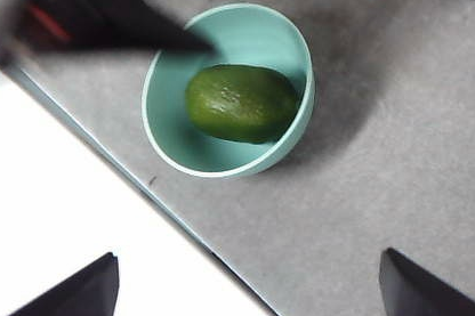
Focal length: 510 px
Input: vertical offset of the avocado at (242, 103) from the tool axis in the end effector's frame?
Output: Move the gripper 2.3 cm down.
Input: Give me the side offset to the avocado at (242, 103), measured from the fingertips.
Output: Just about 0.4 cm to the left.
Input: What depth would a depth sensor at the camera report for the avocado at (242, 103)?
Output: I'd estimate 33.0 cm.
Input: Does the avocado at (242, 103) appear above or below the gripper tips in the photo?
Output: In the photo, the avocado at (242, 103) is above the gripper tips.
